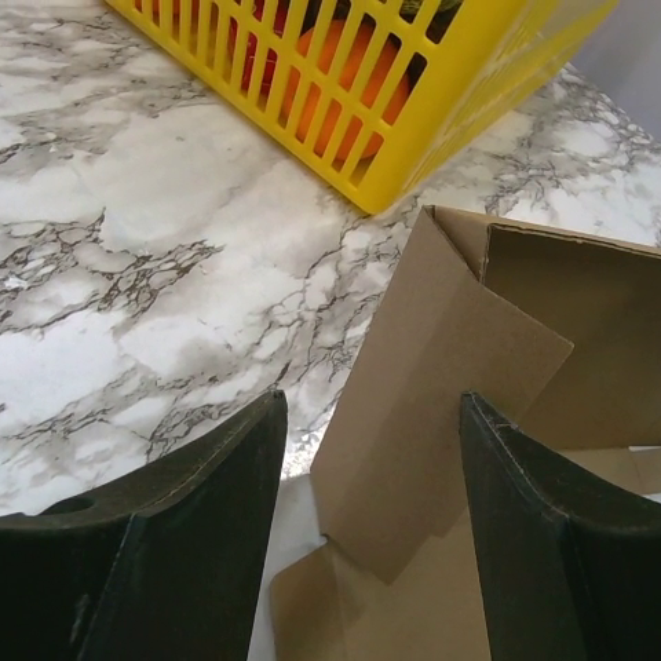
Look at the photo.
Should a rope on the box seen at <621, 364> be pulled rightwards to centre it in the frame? no
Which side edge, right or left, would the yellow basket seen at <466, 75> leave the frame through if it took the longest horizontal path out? left
